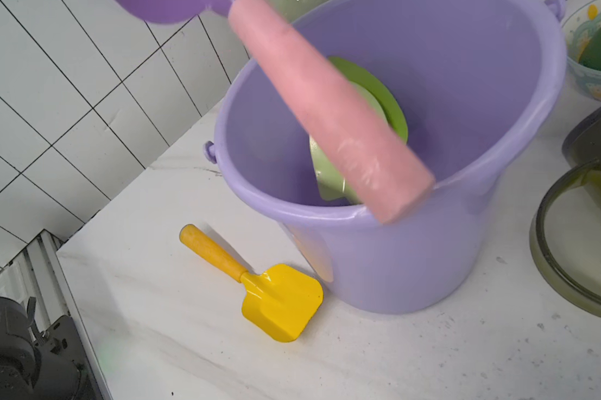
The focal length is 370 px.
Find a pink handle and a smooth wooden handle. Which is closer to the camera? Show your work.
Pink handle: at (375, 162), depth ≈ 15.9 cm
Smooth wooden handle: at (195, 238), depth ≈ 43.4 cm
Depths: 15.9 < 43.4
Closer to the camera: pink handle
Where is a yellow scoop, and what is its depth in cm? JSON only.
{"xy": [285, 295], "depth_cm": 37.8}
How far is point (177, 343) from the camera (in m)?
0.409
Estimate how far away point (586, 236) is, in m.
0.305
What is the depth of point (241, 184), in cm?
22.5
